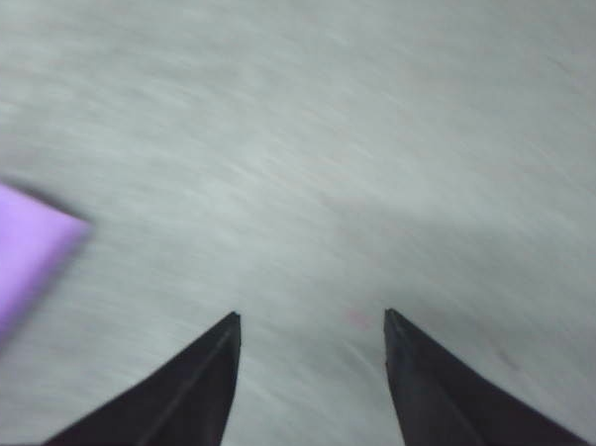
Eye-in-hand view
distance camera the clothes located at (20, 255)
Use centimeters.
around 33.8 cm
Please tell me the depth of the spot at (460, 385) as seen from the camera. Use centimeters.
around 8.4 cm
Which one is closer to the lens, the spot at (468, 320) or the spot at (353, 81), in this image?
the spot at (468, 320)
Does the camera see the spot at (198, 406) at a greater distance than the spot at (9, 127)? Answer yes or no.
no
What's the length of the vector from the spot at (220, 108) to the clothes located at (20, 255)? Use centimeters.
around 19.2 cm
